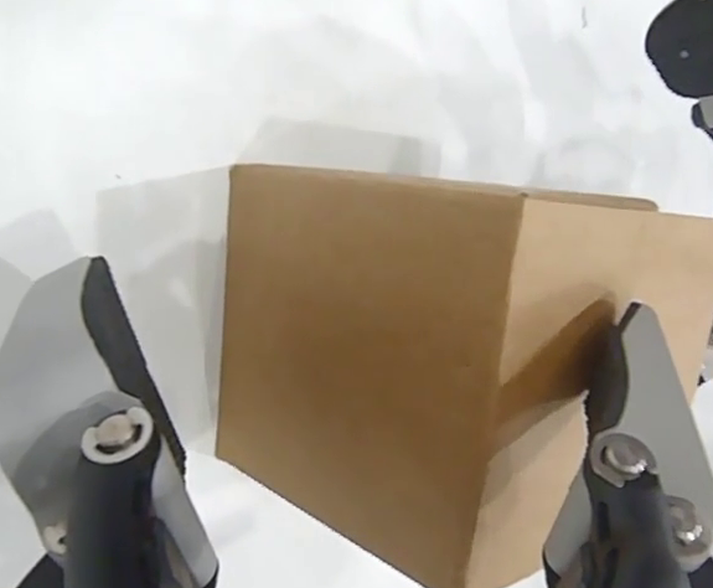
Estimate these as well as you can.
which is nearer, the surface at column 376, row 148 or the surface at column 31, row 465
The surface at column 31, row 465.
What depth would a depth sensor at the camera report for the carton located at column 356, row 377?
~12.9 centimeters.
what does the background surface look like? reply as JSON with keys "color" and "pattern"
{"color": "white", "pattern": "plain, with faint grey shadows"}
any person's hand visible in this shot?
No, there's no hand in view.
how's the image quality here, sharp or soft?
It's a bit soft and low-detail, though the main shapes are still clear.
